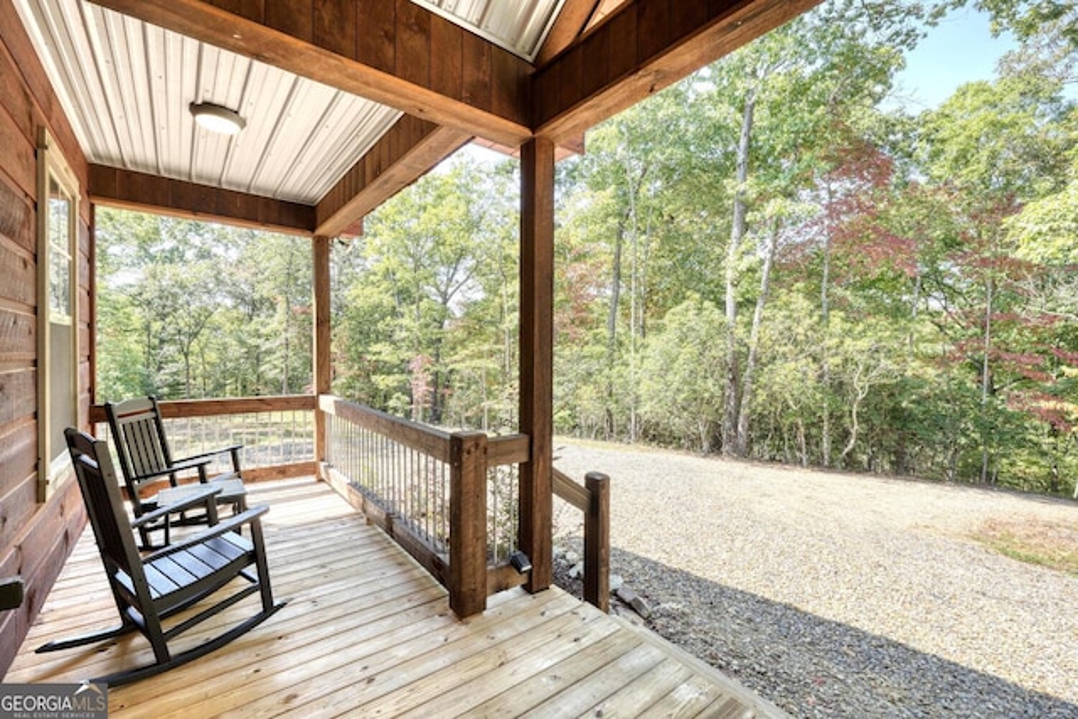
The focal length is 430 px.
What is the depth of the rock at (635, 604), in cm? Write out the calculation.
Endpoints: (617, 588), (650, 616)
Actual size ≈ 34.8 cm
Size in the image = √((650 − 617)² + (616 − 588)²) = 43 px
Distance = focal length × actual size / size in the image = 430 × 34.8 / 43 = 348.0 cm
